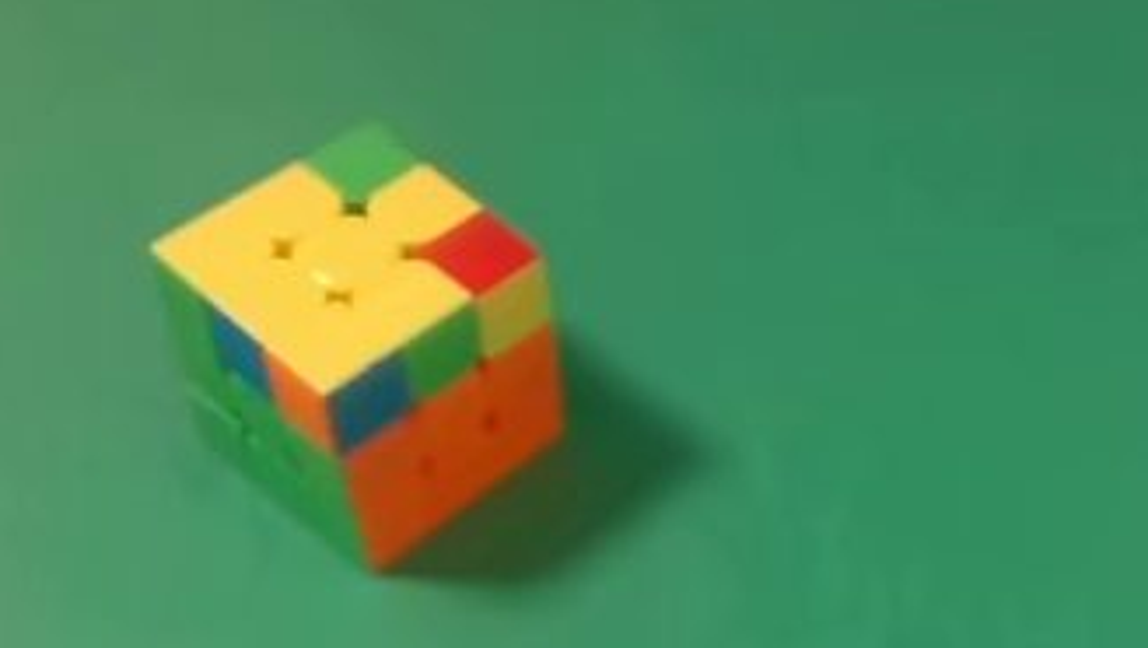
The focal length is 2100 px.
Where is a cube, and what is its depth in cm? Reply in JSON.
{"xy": [358, 316], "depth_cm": 40.8}
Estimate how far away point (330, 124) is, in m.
0.532
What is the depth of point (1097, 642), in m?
0.437
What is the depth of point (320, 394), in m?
0.397
